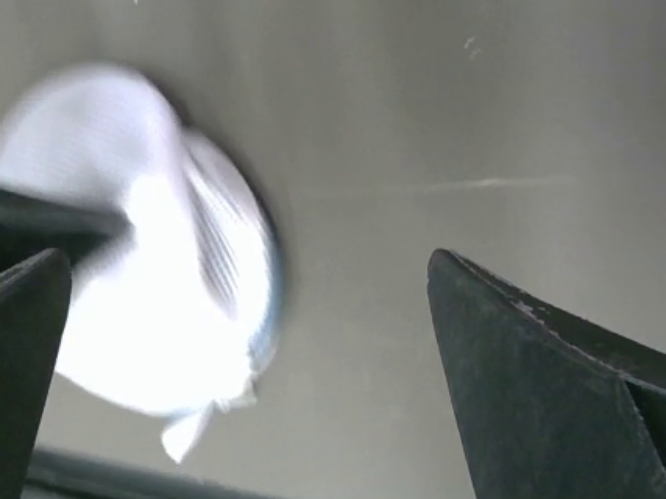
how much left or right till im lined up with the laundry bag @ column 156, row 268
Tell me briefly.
It comes to 0.049 m left.
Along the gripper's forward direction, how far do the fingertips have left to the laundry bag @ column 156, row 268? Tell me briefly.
Roughly 0.081 m.
